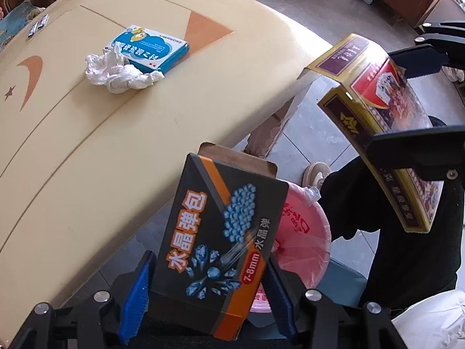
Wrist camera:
The black-and-orange box near (221, 227) width?
=> 49 millimetres.
depth of the black-and-orange box near (221, 227)
=> 98 millimetres.
